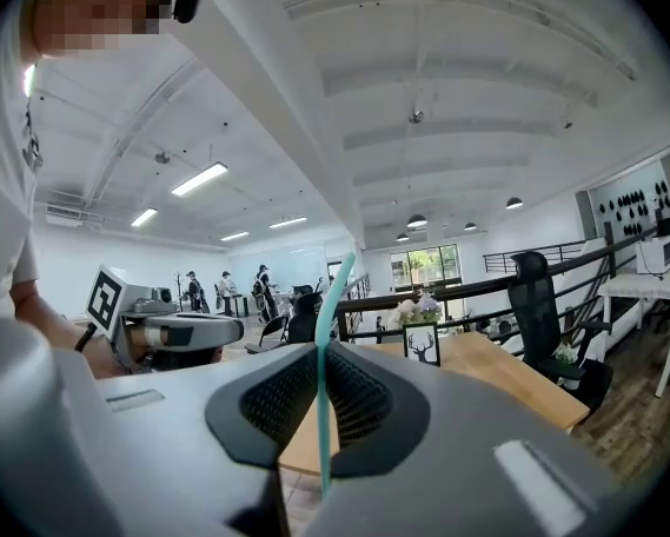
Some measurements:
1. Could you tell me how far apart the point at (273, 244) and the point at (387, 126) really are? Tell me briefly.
About 5.17 m, straight-line.
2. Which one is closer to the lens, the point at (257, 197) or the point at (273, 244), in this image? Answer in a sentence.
That would be the point at (257, 197).
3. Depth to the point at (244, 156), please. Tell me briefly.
Close to 2.85 m.
